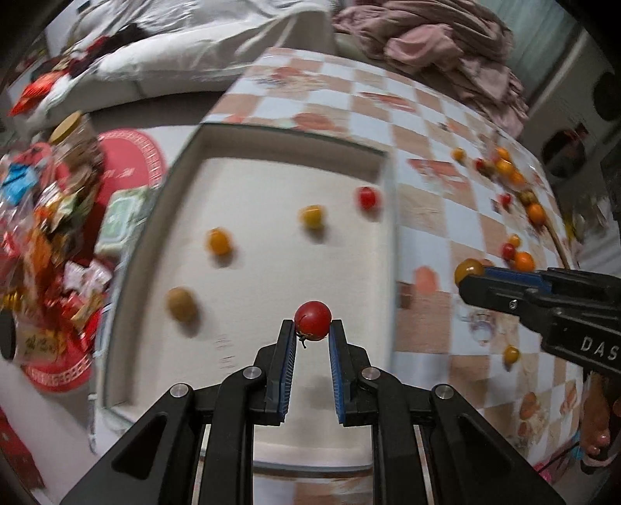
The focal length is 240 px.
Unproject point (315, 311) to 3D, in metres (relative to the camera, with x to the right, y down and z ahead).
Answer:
(0.001, 0.022, 0.116)

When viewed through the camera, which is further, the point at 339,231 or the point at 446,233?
the point at 446,233

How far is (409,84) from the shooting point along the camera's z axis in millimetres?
374

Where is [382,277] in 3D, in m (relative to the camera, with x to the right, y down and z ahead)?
(0.060, 0.010, 0.198)

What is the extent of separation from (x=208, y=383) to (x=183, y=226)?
140 millimetres

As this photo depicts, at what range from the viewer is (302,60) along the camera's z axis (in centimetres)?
35.5

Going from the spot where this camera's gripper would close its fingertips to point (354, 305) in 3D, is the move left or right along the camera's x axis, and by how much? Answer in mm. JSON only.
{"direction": "right", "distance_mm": 35}

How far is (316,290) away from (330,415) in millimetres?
104

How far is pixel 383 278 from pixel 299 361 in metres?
0.096

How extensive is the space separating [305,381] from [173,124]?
136.0 centimetres

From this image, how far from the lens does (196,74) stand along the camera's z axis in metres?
0.727

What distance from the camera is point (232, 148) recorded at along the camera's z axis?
0.239 metres

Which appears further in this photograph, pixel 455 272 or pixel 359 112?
pixel 359 112

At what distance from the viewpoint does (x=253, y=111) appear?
27.4 cm

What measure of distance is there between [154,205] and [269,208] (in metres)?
0.107

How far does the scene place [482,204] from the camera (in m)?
0.279

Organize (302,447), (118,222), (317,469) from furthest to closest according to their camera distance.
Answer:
(118,222) > (302,447) > (317,469)

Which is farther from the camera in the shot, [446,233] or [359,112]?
[359,112]

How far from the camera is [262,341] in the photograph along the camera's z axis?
17.4 cm

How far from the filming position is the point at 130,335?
0.152 meters

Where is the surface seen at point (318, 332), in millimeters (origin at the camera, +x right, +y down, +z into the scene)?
(3, 33, 113)

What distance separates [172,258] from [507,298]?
0.802 ft

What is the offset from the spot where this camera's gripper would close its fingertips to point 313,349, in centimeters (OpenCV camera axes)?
(0.1, 3.0, 4.8)

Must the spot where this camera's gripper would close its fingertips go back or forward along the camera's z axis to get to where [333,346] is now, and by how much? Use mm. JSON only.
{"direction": "back", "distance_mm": 32}

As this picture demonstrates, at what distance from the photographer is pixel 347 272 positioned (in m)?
0.207

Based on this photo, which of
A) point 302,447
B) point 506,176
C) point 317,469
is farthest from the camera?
point 506,176

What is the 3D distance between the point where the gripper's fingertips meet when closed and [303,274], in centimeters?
7.4
